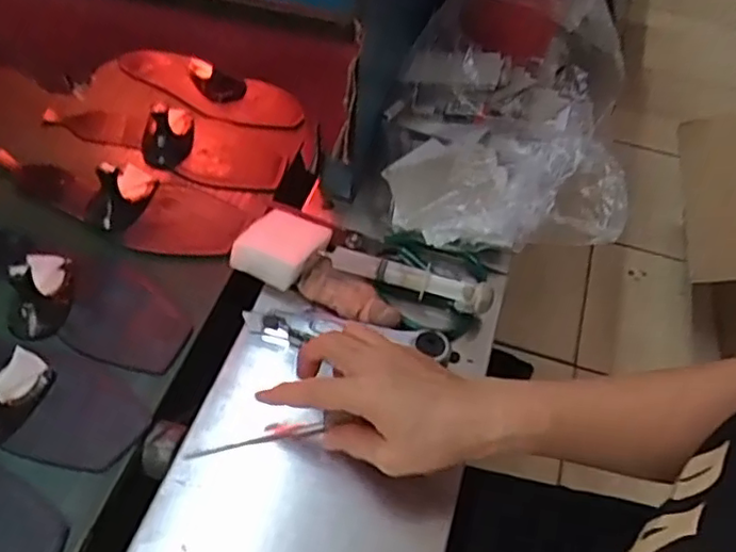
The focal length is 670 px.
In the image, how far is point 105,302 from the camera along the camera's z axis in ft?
1.892

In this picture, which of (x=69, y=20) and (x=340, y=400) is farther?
(x=69, y=20)

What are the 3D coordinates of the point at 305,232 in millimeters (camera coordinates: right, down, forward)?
(-54, -37, 583)

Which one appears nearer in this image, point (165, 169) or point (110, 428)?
point (110, 428)

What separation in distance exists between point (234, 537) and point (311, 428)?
93mm

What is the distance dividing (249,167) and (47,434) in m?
0.321

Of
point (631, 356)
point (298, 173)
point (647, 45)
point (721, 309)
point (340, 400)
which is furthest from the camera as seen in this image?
point (647, 45)

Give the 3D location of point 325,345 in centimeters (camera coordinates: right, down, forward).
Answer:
(-3.0, 4.9, 47.7)

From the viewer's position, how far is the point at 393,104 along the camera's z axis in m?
0.647

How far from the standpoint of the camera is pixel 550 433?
423mm

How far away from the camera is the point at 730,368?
0.451 metres

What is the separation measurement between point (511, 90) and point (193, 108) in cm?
34.6

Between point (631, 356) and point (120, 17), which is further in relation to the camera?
point (631, 356)

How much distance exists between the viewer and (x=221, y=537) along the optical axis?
443mm

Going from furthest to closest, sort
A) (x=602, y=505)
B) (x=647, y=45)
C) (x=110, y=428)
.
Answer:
(x=647, y=45) > (x=602, y=505) > (x=110, y=428)

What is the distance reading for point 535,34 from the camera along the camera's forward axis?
0.713m

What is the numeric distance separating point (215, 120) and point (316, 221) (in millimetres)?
196

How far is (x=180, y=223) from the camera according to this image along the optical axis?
2.077ft

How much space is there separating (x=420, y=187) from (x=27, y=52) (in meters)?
0.378

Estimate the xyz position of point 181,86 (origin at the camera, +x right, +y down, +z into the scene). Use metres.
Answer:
(-0.208, -0.211, 0.752)

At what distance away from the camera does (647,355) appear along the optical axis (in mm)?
1781

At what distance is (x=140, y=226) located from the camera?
62.7 centimetres

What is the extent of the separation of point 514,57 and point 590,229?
0.238m
